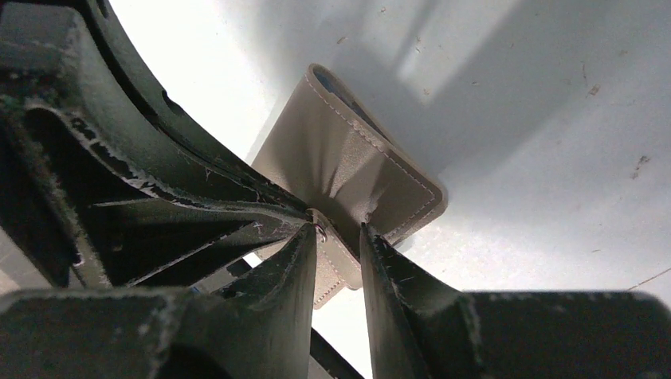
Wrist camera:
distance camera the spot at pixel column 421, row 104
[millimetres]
Roughly 127 mm.
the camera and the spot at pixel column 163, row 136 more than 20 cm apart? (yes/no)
No.
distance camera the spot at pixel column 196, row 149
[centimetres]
Maybe 10.4 cm.
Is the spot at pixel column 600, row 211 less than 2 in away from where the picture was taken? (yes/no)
No.
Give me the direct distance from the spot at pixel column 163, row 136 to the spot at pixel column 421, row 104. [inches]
My estimate is 3.4 in.
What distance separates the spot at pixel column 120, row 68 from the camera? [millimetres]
Approximately 77 mm.
